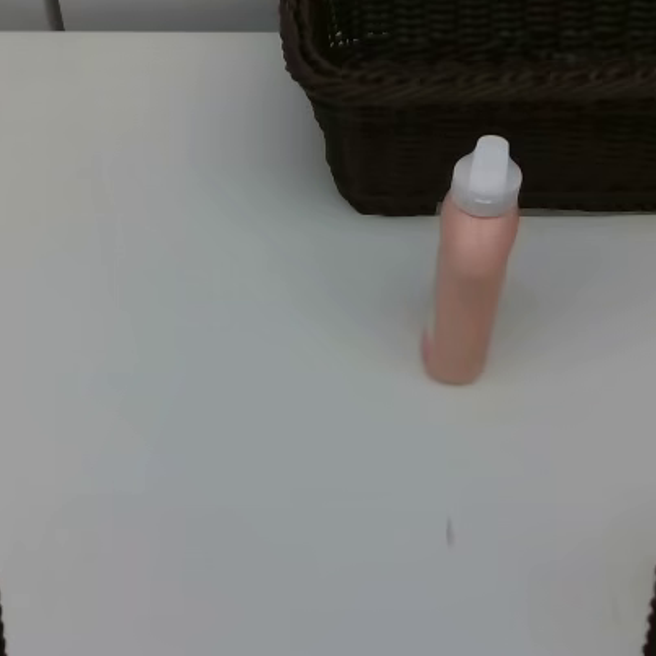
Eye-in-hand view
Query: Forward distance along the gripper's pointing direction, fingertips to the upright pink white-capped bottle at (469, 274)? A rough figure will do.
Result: 29 centimetres.
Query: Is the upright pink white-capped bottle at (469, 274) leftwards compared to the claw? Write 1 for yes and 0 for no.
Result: 0
